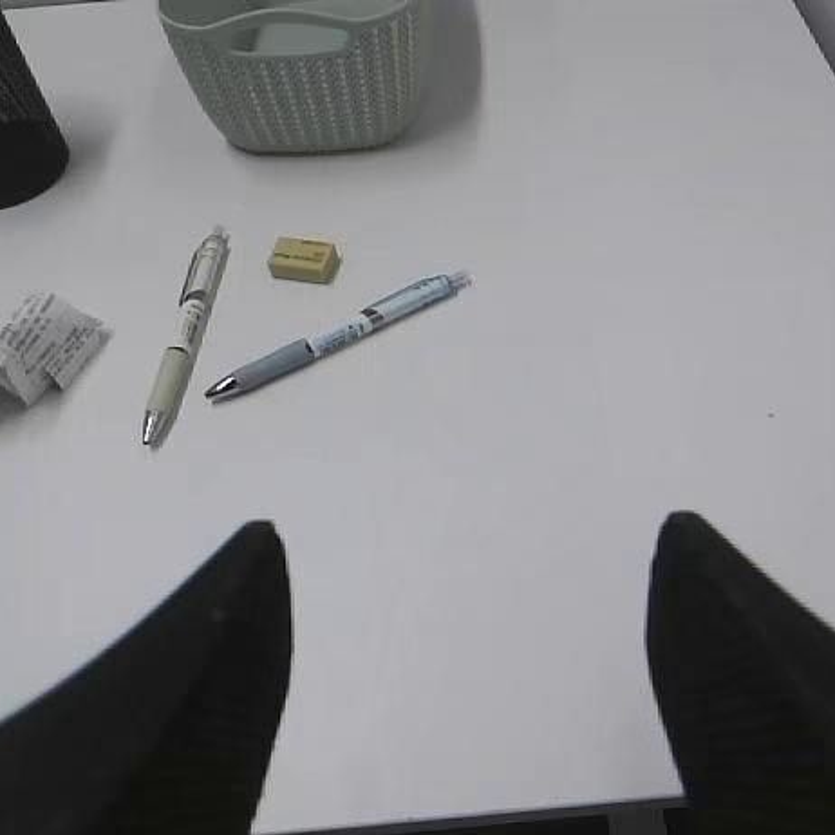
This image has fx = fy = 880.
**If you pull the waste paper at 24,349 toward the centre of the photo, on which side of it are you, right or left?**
Right.

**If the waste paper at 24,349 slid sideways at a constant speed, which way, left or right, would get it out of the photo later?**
Right.

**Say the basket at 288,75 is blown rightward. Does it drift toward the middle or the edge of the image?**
The middle.

